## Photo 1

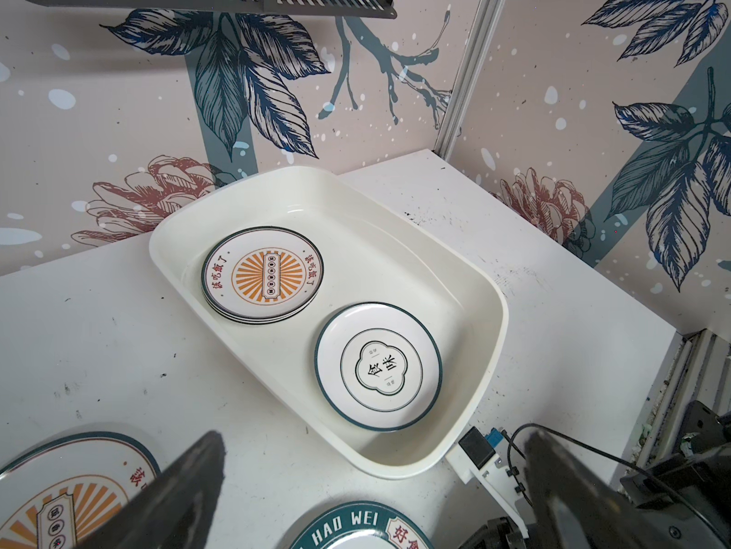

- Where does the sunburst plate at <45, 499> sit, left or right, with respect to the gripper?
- Left.
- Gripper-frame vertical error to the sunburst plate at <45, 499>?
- Down by 23.2 centimeters.
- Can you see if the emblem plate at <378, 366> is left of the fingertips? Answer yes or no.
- No.
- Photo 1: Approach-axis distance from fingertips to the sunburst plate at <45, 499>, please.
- ~11.5 centimeters.
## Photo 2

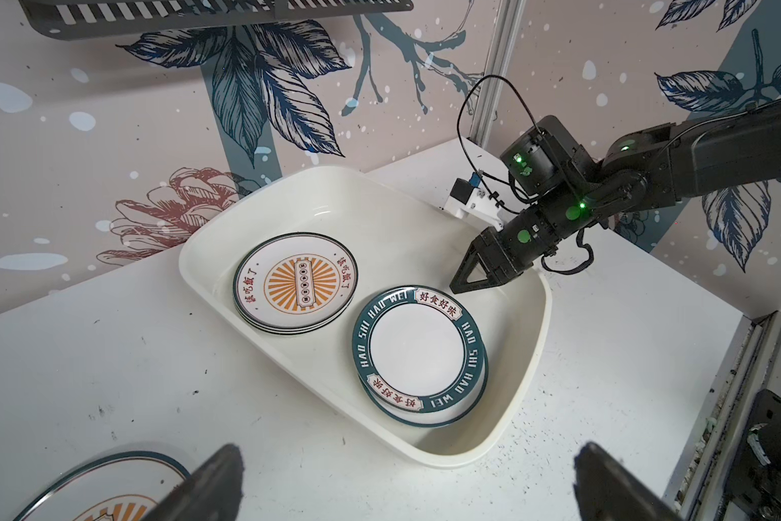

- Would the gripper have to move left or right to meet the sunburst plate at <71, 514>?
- Left.
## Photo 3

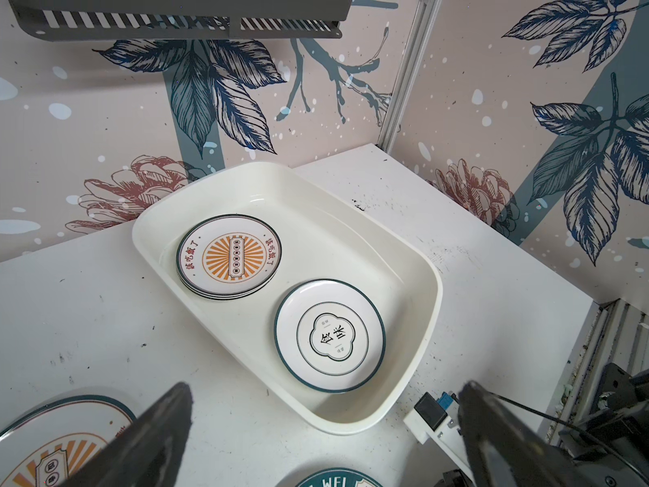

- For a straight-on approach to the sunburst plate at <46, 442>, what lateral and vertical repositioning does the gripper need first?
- Left by 31.5 centimeters, down by 24.8 centimeters.
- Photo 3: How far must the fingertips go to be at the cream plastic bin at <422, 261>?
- ~42.2 centimeters.
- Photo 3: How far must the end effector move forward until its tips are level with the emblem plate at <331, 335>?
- ~27.5 centimeters.
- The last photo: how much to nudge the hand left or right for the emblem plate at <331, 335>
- Right by 1.6 centimeters.
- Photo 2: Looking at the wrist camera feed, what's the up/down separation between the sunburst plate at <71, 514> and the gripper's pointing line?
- Down by 26.6 centimeters.
